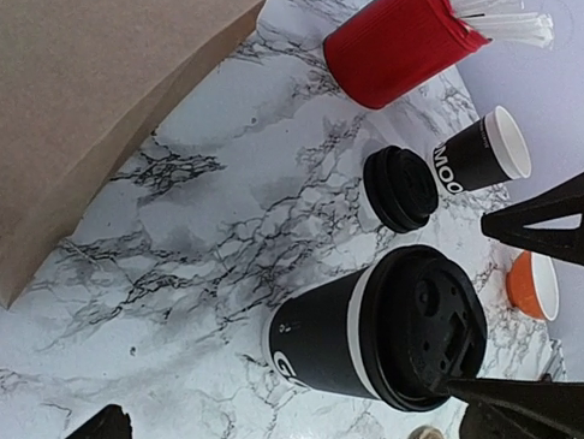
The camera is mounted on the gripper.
Between point 401,130 and point 287,238, which is further from where the shot was taken? Answer in JSON.
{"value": "point 401,130"}

Which is closer to the camera if you compare point 11,7 and point 114,380? Answer in JSON.
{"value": "point 11,7"}

What's the camera depth reading for point 45,137, in millimetres? Roughly is fine. Answer in JSON.
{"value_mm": 102}

How far would I have to move to get from point 167,84 to point 401,130 in a straight line, in millimetres? Roughly is fine. Answer in JSON.
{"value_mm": 371}

Please tell me the depth of point 345,416 as seen from the camera. [millimetres] Roughly is fine. Answer in JSON.
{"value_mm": 291}

How far is point 345,416 to point 114,380, in millimetres? Roughly is fine. Answer in JSON.
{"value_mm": 179}

Tell me the distance from the viewpoint to point 167,84. [millimetres] Roughly is fine. Answer in JSON.
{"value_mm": 146}

Please compute the straight-line distance between point 45,137 and point 287,238. [millimetres] Roughly is fine. Answer in JSON.
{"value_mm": 222}

